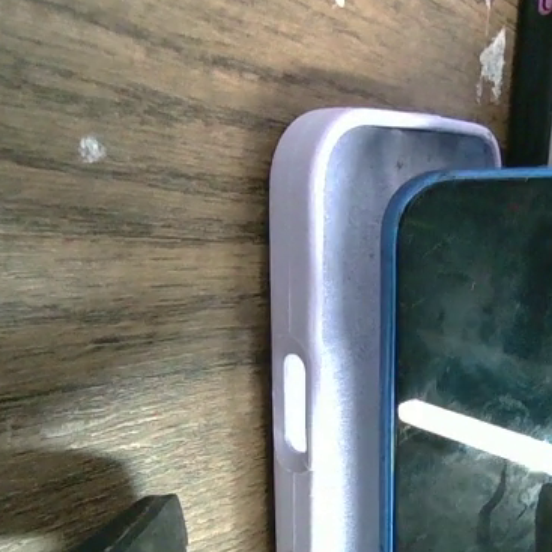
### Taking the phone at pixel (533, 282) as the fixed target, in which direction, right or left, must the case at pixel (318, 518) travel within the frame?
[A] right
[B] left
A

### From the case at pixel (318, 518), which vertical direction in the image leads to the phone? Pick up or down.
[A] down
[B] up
B

